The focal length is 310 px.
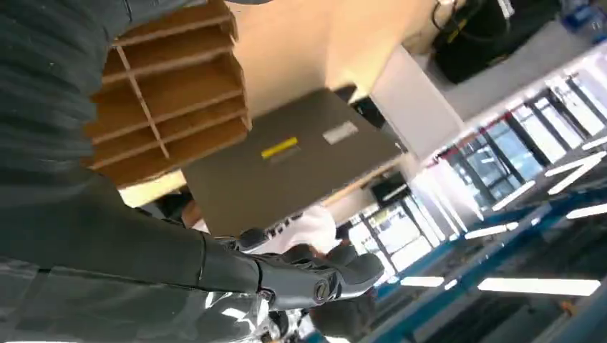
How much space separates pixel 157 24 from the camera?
25.2cm

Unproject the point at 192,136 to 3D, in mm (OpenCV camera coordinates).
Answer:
(-127, -42, 351)

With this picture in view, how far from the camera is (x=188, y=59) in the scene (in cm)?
28.0

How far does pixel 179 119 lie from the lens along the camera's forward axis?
1.059ft

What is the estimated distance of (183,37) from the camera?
0.28 meters

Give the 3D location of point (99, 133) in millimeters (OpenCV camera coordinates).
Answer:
(-187, -37, 281)

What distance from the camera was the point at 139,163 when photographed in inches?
13.15

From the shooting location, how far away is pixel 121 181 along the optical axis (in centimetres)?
32.7

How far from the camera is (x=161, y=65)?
270 millimetres

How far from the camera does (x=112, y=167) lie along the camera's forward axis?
326 millimetres

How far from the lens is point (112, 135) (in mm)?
285

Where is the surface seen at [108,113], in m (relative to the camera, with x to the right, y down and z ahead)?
(-0.184, -0.057, 0.289)
